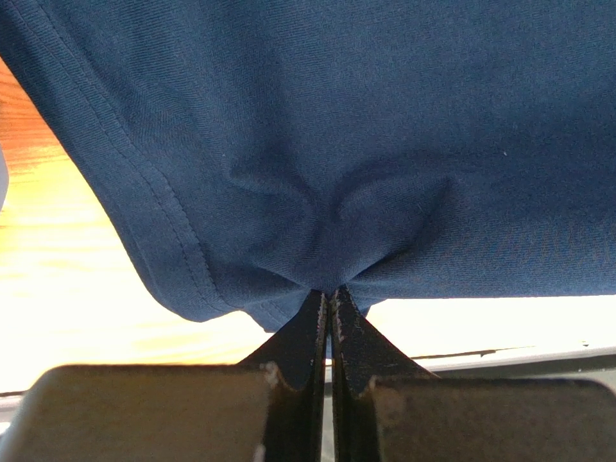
The z-distance from the camera to the spot at pixel x=186, y=104 is 13.6cm.
The real-world distance between the spot at pixel x=271, y=224 and the spot at pixel x=187, y=255 is approximately 3.6cm.
Relative to the camera, the spot at pixel x=561, y=110 sits at a depth of 13.6cm.
The front-to-back separation from the spot at pixel x=563, y=208 back to the spot at pixel x=187, y=255 is 2.3cm.
In the real scene, the spot at pixel x=563, y=208 and the spot at pixel x=253, y=102 are separated by 11.3cm, point to point.
The spot at pixel x=108, y=367 appears at a camera distance of 3.4cm.
Looking through the camera, the spot at pixel x=253, y=102 is about 13.7cm away.
